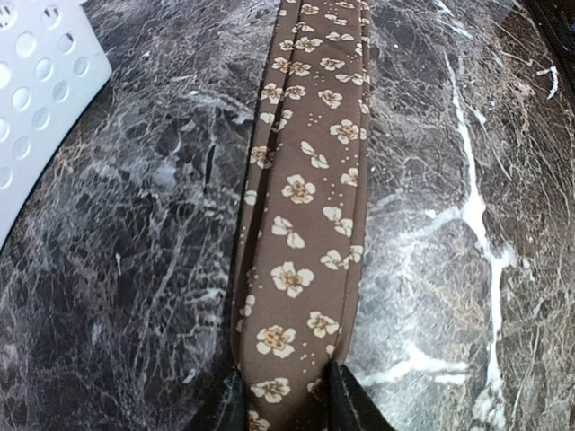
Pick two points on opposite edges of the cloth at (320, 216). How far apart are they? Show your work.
Real size ≈ 4.5 cm
Edge pixels: (242, 209), (364, 221)
Apparent size = √((364 − 242)² + (221 − 209)²) = 123 px
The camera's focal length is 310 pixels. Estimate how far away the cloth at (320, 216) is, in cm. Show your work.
Depth = focal length × real size ÷ apparent size = 310 × 4.5 ÷ 123 = 11.3 cm
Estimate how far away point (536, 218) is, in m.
0.117
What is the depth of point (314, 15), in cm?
14.5
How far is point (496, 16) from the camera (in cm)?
17.0
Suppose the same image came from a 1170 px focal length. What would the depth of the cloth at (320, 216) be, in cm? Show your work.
Depth = focal length × real size ÷ apparent size = 1170 × 4.5 ÷ 123 = 42.8 cm
